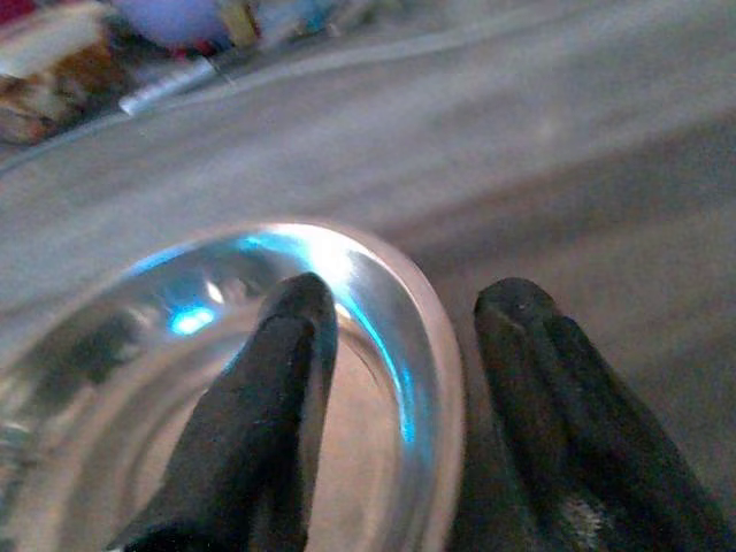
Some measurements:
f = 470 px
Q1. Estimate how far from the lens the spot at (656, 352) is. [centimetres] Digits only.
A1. 11.0

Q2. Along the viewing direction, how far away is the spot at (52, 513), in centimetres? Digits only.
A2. 14.0

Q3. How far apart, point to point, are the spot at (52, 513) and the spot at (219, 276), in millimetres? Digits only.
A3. 89

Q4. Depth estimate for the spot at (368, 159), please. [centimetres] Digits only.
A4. 21.3

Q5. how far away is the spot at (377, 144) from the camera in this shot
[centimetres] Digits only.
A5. 22.0

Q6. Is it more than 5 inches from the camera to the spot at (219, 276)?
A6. yes

